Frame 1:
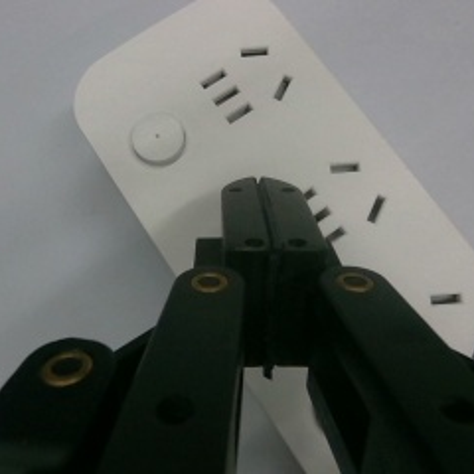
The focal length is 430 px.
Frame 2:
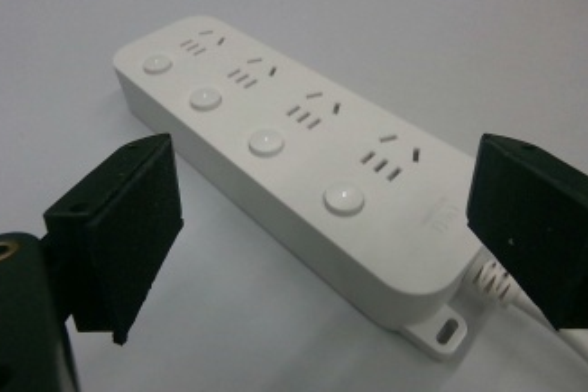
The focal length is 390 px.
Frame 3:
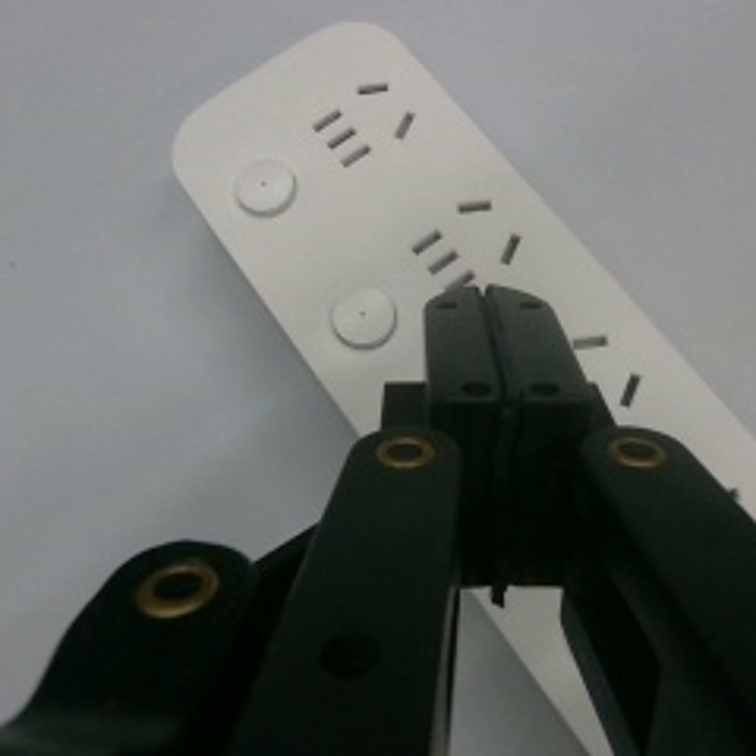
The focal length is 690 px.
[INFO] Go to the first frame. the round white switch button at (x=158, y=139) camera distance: 5 in
